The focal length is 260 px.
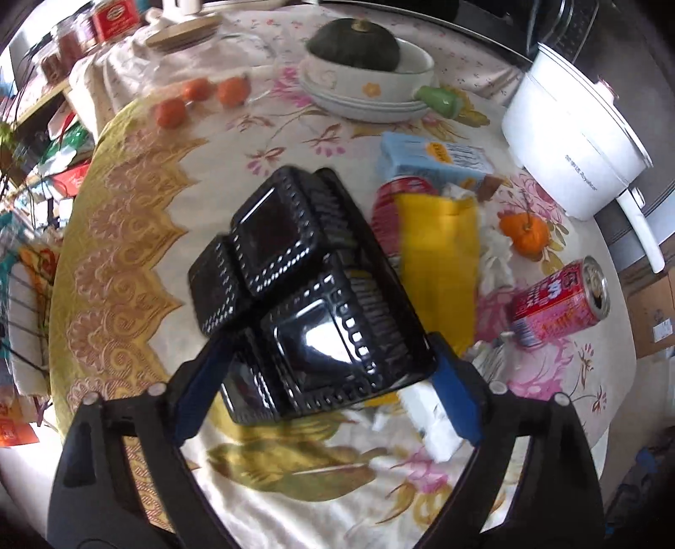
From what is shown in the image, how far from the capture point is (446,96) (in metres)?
0.190

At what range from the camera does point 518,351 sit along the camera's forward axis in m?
0.168

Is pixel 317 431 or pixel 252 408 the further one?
pixel 317 431

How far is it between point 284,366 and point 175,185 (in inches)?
8.00

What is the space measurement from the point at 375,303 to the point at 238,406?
0.095m

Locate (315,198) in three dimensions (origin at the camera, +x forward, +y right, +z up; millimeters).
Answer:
(102, -4, 27)

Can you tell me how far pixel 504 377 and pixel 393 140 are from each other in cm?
21.9

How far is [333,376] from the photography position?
0.298 ft

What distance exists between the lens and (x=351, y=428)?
14.5cm

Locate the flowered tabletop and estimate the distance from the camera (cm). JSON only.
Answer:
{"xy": [126, 253], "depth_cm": 17.7}

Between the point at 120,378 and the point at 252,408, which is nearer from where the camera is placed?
the point at 252,408

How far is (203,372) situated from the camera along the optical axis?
8.3 cm

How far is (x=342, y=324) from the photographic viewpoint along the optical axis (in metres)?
0.089

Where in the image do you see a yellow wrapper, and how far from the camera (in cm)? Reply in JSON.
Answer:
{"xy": [438, 262], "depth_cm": 11.5}

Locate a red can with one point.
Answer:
(556,304)

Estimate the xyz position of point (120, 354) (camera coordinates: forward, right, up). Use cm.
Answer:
(14.5, -16.0, -6.8)

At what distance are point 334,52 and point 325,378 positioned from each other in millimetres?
272

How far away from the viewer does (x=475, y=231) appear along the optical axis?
12.2 centimetres

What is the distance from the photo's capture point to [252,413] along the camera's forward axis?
113mm
